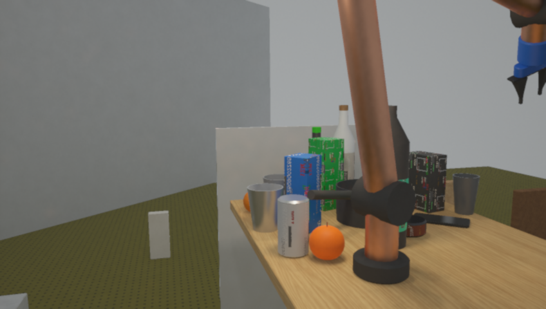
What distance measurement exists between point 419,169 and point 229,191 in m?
0.726

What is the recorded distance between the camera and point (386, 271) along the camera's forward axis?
73.5 cm

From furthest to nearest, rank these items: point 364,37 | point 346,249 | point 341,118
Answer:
point 341,118
point 346,249
point 364,37

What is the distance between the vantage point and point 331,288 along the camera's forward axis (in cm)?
72.9

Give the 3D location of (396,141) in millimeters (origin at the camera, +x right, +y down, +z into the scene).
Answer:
(260, -28, 873)

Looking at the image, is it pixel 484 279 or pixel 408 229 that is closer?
pixel 484 279

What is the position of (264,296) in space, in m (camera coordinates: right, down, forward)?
(-0.033, 0.581, 1.706)

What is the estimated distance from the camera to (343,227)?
1.062m

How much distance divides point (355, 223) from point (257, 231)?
24.9 centimetres

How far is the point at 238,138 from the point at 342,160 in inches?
19.78

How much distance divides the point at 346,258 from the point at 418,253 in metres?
0.160

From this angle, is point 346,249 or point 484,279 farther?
point 346,249

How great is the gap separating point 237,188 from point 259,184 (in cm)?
54.6

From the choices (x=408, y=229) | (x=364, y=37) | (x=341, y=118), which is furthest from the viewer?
(x=341, y=118)

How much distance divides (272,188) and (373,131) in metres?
0.431

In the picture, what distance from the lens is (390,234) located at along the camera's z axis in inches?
29.48

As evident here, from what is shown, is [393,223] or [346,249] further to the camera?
[346,249]

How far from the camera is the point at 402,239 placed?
91.0cm

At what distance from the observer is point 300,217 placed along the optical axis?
2.790ft

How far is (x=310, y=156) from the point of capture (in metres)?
1.015

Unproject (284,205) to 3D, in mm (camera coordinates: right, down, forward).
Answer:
(24, 104, 850)

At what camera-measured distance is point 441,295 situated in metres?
0.702

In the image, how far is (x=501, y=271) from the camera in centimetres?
79.1
